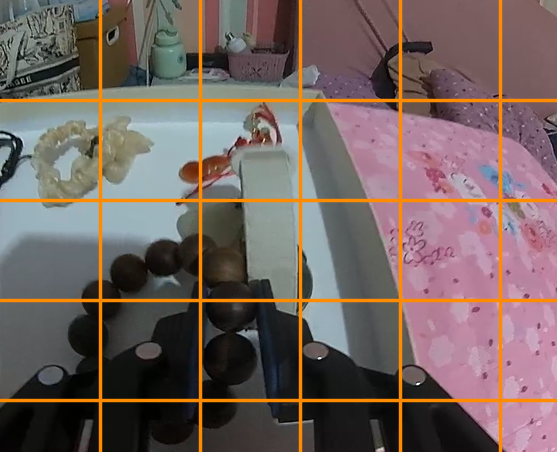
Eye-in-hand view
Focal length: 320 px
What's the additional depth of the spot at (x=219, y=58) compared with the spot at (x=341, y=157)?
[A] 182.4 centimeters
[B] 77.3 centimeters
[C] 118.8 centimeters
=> [B]
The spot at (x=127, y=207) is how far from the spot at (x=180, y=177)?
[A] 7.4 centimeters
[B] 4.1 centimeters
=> [B]
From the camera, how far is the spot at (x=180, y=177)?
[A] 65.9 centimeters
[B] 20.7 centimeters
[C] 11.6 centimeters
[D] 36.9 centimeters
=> [B]
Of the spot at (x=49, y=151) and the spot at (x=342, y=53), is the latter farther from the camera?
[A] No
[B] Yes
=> [B]
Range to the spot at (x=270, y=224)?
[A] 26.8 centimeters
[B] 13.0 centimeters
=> [B]
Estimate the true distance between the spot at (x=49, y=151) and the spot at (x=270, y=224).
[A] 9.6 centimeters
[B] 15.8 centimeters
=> [B]
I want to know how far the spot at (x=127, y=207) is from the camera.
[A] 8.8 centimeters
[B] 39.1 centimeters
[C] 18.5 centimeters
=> [C]
